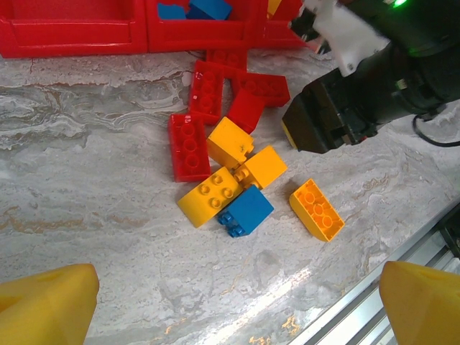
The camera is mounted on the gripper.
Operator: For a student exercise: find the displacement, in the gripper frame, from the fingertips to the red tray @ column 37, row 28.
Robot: 16.5 cm left / 8.0 cm up / 18.8 cm forward
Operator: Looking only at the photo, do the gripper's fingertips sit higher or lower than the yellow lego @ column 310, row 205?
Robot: lower
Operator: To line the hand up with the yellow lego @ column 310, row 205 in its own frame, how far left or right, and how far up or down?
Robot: 8.0 cm right / 9.1 cm down
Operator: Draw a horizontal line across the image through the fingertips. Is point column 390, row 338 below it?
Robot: yes
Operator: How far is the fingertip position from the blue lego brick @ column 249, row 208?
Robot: 17.2 cm
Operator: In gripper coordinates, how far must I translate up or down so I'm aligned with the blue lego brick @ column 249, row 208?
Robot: 7.2 cm down
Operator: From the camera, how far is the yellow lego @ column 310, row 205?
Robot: 30.5 cm
